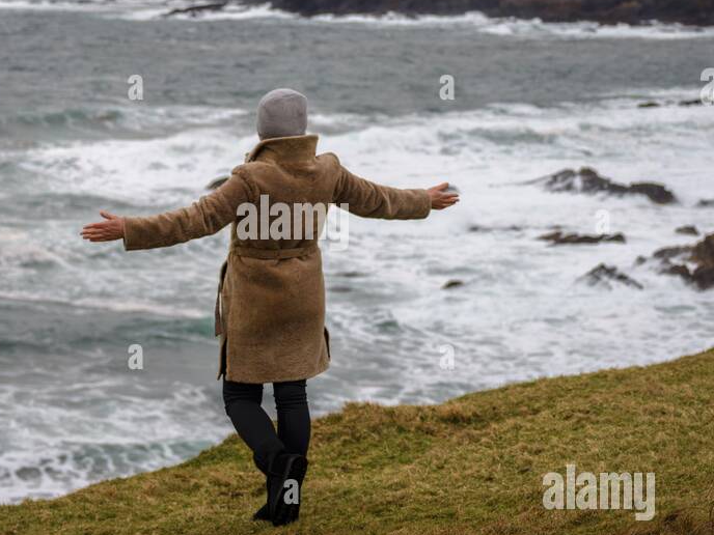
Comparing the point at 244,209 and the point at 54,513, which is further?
the point at 54,513

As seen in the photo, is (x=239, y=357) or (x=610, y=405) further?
(x=610, y=405)

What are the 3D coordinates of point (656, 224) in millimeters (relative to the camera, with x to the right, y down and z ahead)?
(6955, -1003, 27325)

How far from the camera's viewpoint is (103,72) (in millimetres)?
62296

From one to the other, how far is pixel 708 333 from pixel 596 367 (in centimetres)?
277

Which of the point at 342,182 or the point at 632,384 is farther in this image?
the point at 632,384

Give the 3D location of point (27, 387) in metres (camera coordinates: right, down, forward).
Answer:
(-5.07, 1.85, 17.52)

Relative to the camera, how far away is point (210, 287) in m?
23.6

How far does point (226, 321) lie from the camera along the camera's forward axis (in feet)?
21.1

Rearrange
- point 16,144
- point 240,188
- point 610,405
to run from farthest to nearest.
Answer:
point 16,144 → point 610,405 → point 240,188

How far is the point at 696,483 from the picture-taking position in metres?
6.89

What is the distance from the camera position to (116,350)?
19.4 m

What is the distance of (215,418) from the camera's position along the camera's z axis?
637 inches

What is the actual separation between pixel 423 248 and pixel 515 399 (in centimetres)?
1626

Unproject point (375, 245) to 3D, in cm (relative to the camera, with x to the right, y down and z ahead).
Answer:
(41, -51, 2668)

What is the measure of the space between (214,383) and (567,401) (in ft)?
29.6

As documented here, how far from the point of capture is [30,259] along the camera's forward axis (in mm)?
25523

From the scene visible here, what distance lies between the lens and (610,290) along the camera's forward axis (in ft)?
72.2

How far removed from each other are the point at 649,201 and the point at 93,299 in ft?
48.2

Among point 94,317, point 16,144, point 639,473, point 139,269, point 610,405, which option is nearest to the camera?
point 639,473

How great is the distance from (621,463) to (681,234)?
1902 cm

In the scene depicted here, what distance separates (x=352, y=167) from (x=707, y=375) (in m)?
28.2

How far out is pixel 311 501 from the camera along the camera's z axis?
7479 mm
